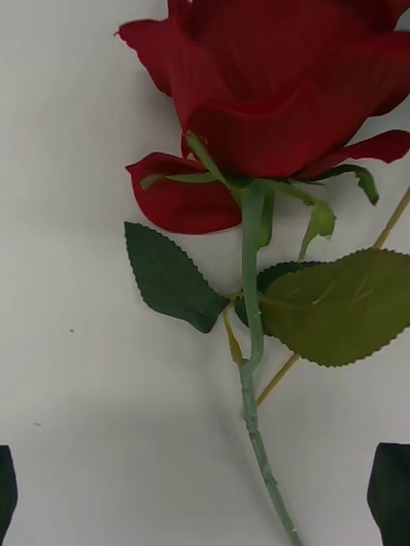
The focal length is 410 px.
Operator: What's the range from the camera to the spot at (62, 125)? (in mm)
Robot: 142 millimetres.
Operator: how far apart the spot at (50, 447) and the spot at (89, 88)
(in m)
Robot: 0.159 metres.
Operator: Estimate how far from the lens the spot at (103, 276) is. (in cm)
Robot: 16.5 centimetres.
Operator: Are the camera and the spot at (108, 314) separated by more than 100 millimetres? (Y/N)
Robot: Y.
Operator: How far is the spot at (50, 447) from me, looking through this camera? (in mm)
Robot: 190 millimetres.
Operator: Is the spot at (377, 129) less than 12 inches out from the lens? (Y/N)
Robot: Y.
